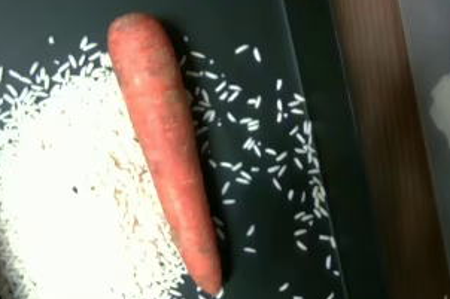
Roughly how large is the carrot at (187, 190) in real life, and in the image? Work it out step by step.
Real size ≈ 13.5 cm
Opposite edges: (129, 16), (220, 288)
Apparent size = √((220 − 129)² + (288 − 16)²) = 287 px
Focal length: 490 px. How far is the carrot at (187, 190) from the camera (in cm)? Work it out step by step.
Distance = focal length × real size ÷ apparent size = 490 × 13.5 ÷ 287 = 23.0 cm
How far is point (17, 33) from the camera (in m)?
0.222
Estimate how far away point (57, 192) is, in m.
0.231
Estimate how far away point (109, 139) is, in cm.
23.4
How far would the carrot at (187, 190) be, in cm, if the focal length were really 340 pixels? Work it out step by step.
Distance = focal length × real size ÷ apparent size = 340 × 13.5 ÷ 287 = 16.0 cm
